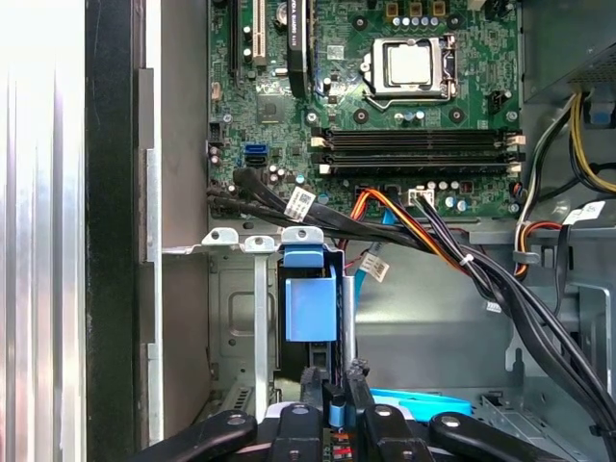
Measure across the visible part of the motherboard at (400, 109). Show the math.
Actual size ≈ 24.5 cm
Edge pixels: (209, 109), (518, 109)
Size in the image = 518 − 209 = 309 px
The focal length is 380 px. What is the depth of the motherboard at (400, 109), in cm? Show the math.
Depth = focal length × actual size / size in the image = 380 × 24.5 / 309 = 30.1 cm
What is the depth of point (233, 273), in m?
0.31
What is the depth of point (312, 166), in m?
0.30
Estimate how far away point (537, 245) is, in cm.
27.1
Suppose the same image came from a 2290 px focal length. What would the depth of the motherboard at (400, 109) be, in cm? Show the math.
Depth = focal length × actual size / size in the image = 2290 × 24.5 / 309 = 181.6 cm
